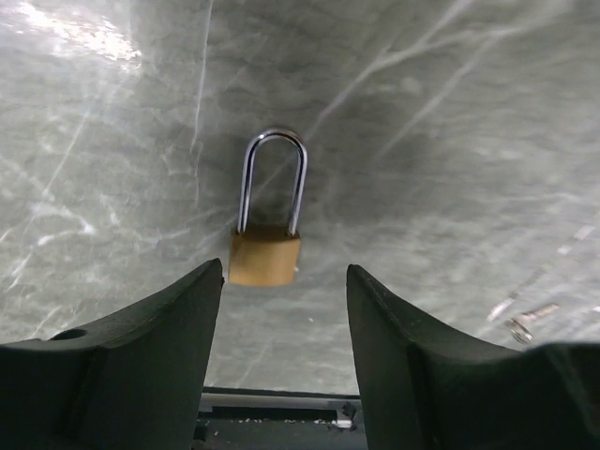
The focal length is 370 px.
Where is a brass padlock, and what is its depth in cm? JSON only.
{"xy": [263, 258], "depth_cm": 15.6}
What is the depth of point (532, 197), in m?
0.180
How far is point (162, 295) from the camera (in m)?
0.103
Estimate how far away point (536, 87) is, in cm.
14.2
